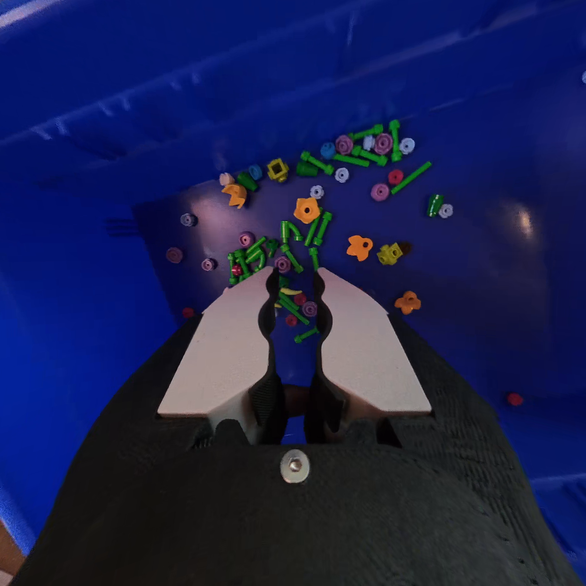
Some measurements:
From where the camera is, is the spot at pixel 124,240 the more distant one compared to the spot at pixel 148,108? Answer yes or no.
yes
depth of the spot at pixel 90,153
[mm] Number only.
97
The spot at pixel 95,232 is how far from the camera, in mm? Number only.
134
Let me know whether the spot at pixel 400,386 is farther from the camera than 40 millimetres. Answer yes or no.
yes
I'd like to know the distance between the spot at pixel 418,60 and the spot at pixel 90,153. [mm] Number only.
126
